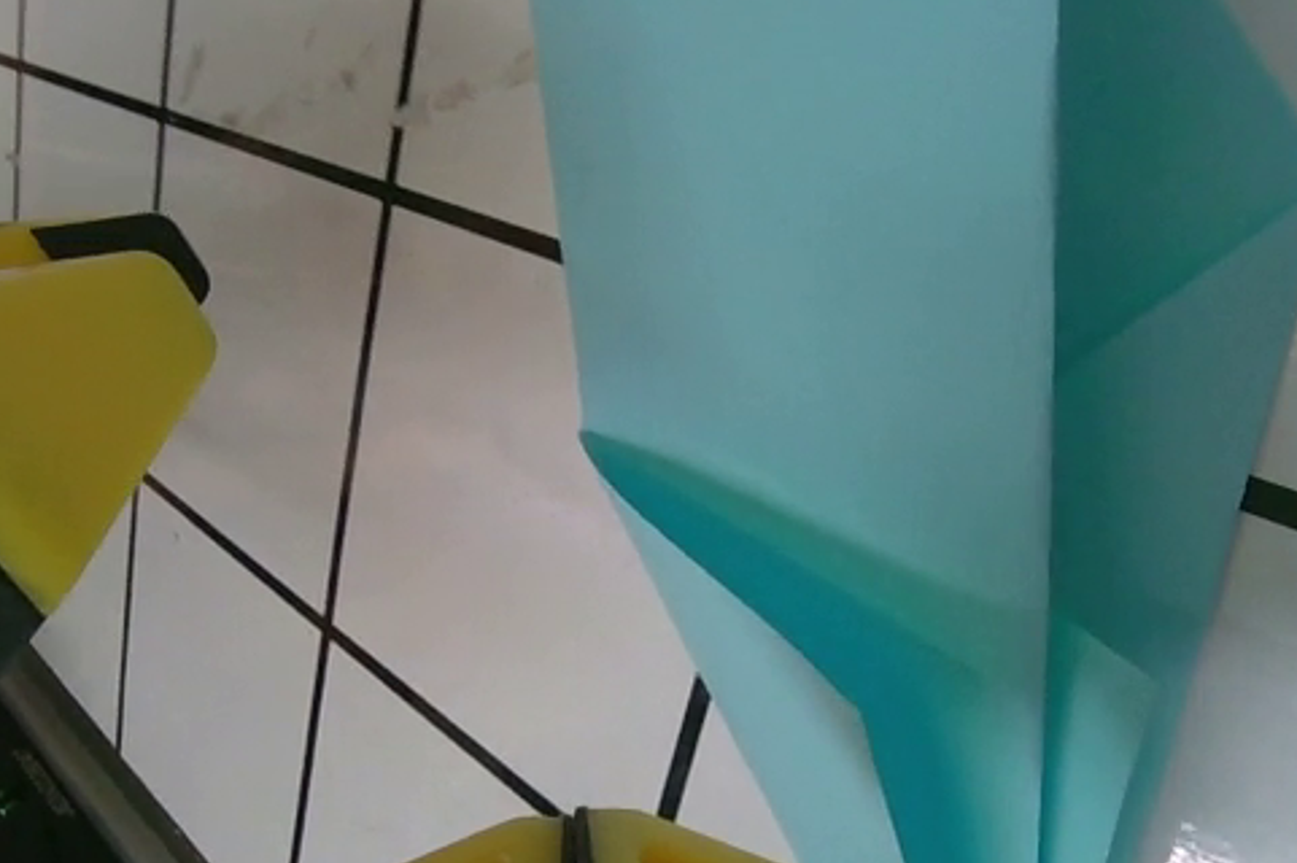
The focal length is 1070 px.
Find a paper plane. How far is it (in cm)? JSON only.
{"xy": [880, 276], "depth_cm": 13.5}
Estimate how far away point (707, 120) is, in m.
0.15
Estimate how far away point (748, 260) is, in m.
0.15
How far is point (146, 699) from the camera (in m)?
0.33
